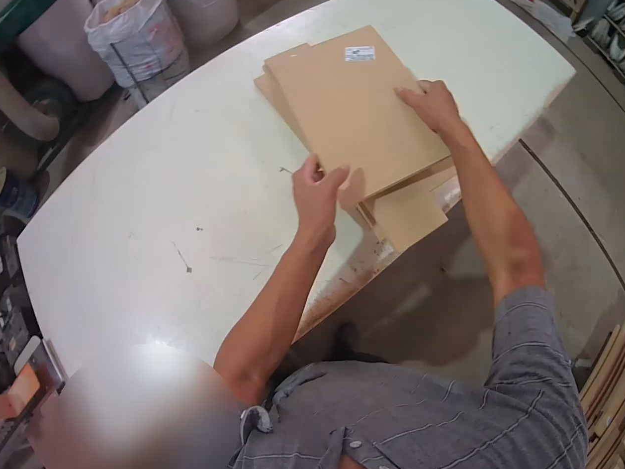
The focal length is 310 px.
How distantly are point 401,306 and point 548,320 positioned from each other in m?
1.30

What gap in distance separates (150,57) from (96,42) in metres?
0.39

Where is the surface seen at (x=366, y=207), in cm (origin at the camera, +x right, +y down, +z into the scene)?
(9.5, -4.8, 54.0)

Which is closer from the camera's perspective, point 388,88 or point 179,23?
point 388,88

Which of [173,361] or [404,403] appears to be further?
[173,361]

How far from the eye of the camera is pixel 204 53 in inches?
70.59

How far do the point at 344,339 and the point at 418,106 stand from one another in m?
1.26

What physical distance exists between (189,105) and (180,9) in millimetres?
1345

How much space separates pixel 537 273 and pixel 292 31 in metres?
0.91

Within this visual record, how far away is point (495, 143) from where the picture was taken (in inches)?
26.60

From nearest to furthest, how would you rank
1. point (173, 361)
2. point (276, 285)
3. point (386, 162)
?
point (276, 285)
point (386, 162)
point (173, 361)

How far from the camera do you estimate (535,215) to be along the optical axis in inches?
60.79

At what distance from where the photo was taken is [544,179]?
157.1cm

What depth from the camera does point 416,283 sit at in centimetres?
153.0

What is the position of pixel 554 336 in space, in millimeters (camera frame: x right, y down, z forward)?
(268, 122, 252)

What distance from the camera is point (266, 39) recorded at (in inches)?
31.09

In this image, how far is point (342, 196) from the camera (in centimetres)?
52.2

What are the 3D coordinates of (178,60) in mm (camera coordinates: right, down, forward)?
(-887, -1098, 1616)

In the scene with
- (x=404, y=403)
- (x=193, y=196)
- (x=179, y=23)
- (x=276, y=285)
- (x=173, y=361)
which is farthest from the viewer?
(x=179, y=23)

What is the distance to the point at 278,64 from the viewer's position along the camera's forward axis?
1.981ft

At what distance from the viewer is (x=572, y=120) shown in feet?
5.16

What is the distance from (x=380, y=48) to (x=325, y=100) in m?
0.17
